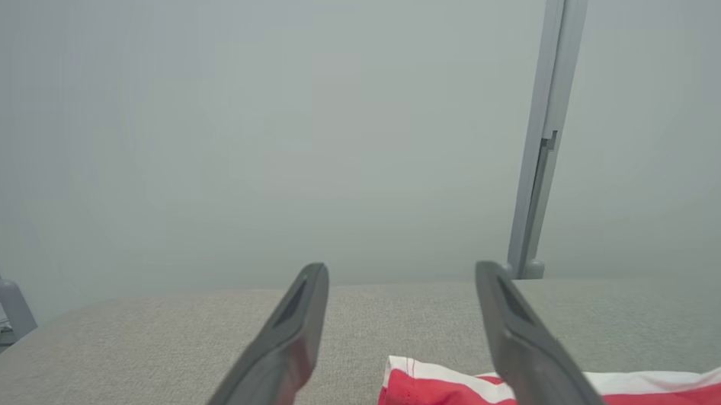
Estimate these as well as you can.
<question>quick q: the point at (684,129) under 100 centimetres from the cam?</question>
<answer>Yes.</answer>
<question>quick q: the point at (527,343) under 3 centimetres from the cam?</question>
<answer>No.</answer>
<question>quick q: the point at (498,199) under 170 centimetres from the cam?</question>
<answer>Yes.</answer>
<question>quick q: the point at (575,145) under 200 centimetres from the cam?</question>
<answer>Yes.</answer>
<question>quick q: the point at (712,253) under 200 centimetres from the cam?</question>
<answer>Yes.</answer>
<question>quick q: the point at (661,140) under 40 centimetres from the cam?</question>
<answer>No.</answer>
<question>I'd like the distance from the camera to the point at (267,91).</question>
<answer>62.9 centimetres.</answer>
